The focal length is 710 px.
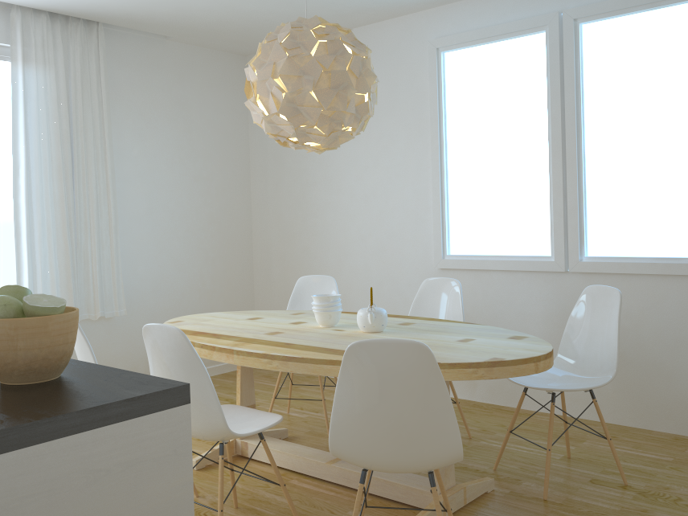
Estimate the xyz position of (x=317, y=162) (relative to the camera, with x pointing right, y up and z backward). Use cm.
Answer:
(-21, 76, -566)

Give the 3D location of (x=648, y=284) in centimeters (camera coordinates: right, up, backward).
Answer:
(173, -15, -413)

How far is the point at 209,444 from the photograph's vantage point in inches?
161

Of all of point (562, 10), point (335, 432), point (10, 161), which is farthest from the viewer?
point (10, 161)

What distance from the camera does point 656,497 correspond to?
3.21 m

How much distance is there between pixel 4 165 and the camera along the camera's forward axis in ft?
15.1

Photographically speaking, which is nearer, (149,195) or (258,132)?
(149,195)

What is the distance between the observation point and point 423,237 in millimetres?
5068

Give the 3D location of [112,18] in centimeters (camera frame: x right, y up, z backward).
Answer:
(-161, 166, -481)

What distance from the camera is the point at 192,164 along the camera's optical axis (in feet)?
18.6

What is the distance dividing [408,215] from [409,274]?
424 millimetres

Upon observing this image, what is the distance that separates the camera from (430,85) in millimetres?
4896

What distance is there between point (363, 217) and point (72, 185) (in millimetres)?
2102

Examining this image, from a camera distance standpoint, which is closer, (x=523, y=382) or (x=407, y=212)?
(x=523, y=382)

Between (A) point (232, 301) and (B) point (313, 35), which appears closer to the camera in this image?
(B) point (313, 35)

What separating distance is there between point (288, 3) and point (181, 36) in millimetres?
1141

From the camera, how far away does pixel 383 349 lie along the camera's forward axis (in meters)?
2.17

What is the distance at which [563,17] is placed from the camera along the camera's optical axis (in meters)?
4.28

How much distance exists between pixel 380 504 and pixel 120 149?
3.27 meters

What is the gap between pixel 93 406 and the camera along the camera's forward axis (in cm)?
126

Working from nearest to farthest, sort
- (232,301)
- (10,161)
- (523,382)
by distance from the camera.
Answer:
(523,382) < (10,161) < (232,301)

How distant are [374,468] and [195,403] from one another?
72 cm

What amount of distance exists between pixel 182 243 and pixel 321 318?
242 cm
